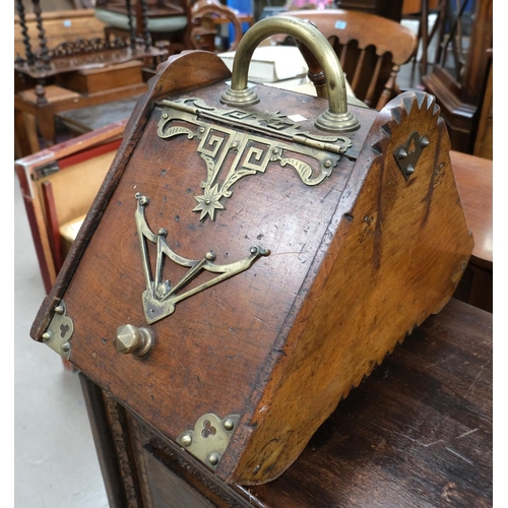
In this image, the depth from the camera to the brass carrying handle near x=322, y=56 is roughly 86.3 centimeters.
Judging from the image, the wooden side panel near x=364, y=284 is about 44.9 centimeters long.
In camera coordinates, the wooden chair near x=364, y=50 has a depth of 162.7 centimeters.
